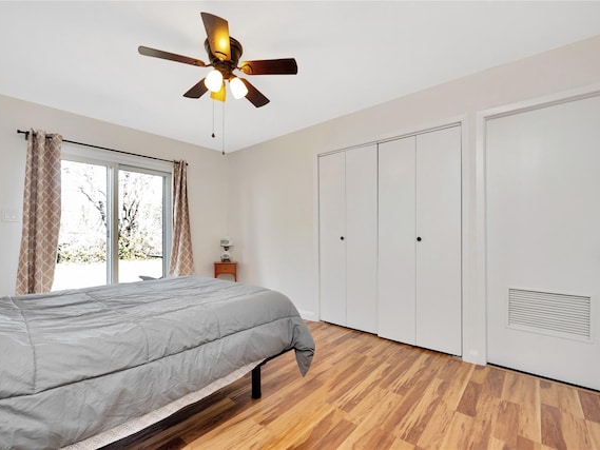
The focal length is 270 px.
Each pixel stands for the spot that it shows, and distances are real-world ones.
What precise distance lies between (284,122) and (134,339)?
9.46 ft

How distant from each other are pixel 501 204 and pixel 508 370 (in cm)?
133

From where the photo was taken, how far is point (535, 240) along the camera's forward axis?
85.0 inches

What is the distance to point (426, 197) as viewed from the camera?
8.62 feet

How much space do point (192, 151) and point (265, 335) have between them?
3391 millimetres

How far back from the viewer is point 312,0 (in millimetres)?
1621

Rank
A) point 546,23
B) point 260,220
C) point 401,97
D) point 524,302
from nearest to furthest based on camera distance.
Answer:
point 546,23 → point 524,302 → point 401,97 → point 260,220

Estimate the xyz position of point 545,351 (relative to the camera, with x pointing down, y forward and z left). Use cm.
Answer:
(96, 211, -186)

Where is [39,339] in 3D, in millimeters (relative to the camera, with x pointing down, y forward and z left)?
(430, 1012, 973)

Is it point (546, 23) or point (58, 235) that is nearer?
point (546, 23)

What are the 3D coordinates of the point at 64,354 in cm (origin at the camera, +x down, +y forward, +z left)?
(47, 98, 85)

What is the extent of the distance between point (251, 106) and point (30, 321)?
2544 mm

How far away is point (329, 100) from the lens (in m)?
2.85

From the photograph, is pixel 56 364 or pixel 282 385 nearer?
pixel 56 364

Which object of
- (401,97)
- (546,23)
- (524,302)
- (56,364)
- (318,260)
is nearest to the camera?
(56,364)

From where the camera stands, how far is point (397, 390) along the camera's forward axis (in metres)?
1.95

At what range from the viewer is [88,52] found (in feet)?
6.69

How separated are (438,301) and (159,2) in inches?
121

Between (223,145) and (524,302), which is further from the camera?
(223,145)

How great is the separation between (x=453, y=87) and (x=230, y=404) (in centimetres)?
310

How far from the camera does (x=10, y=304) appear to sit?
153cm

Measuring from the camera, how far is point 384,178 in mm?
2915

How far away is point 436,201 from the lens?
101 inches
